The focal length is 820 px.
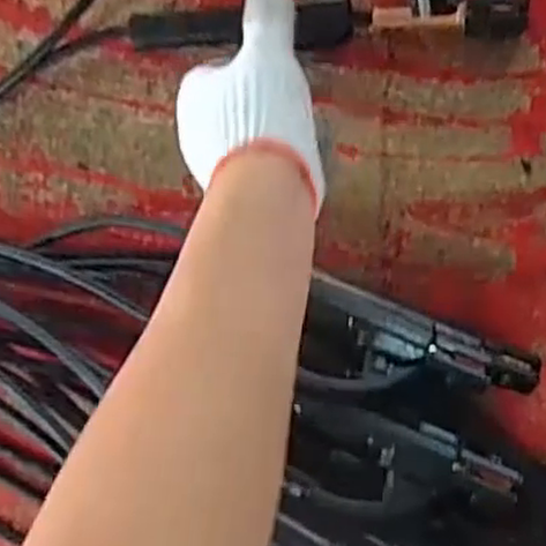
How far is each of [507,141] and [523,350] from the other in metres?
0.15

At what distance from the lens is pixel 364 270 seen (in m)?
0.59

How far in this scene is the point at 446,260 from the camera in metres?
0.58

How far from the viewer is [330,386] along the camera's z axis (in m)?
0.53

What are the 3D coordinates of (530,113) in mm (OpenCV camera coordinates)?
(180, -111, 557)

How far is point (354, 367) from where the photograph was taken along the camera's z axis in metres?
0.54

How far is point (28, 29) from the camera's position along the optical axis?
0.63 m

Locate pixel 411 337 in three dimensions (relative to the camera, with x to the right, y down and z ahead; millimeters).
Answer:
(91, 42, 526)

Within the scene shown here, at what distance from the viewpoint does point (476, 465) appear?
19.97 inches

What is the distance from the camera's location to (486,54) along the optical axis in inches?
21.79

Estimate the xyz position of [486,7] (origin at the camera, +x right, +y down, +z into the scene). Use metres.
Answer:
(0.144, -0.178, 0.535)

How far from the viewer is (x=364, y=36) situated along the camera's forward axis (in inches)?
22.67

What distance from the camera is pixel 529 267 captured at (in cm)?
56.9
